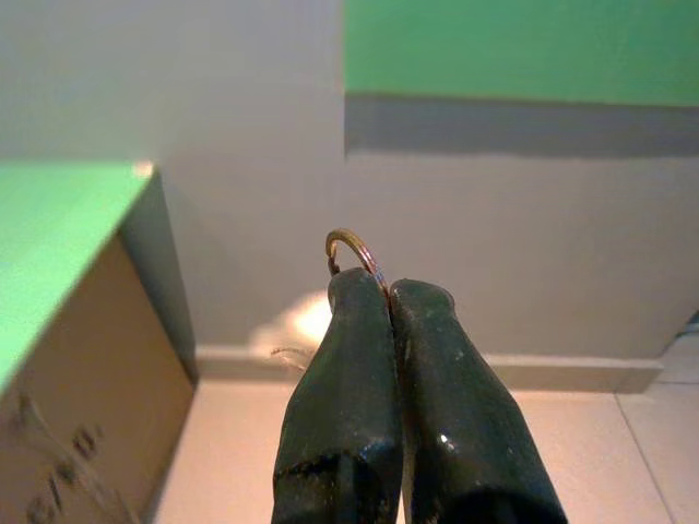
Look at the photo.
Seen from the camera, the spot at pixel (94, 183) lies at a depth of 598 mm.
As the crow flies, the spot at pixel (327, 21) to the spot at pixel (188, 198) is 324 mm.
Given the spot at pixel (200, 332) and the spot at pixel (249, 192), the farther one from the lens is the spot at pixel (200, 332).
The estimated depth of the spot at pixel (493, 386) from the camera is 63 mm.
The spot at pixel (327, 21) appears at a camera distance of 464 mm.
Measured in 3D, the distance from the spot at pixel (249, 192) to the spot at pixel (322, 109) is 170 mm.
The spot at pixel (322, 109) sits 541 mm from the camera.
